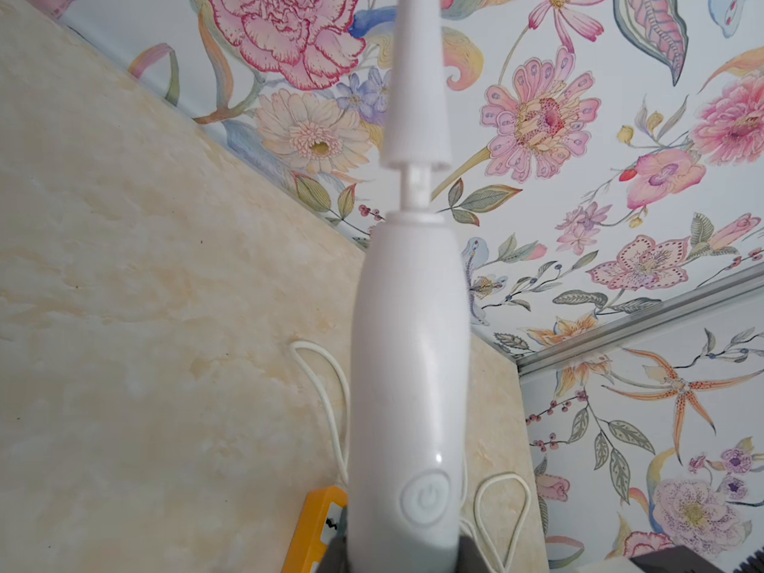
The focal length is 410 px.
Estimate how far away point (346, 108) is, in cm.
47.6
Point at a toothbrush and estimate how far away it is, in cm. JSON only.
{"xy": [411, 323], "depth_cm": 6.6}
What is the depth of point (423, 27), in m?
0.073
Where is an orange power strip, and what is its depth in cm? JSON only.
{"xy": [319, 519], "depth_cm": 36.9}
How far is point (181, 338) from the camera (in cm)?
36.3
